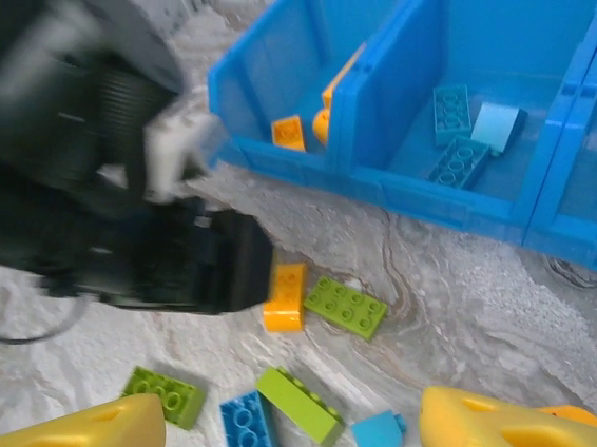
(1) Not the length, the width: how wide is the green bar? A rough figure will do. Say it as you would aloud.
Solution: twenty-three millimetres
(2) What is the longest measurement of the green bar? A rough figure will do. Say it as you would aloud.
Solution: sixty-six millimetres
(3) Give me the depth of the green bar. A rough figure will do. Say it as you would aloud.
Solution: two hundred eighty-one millimetres
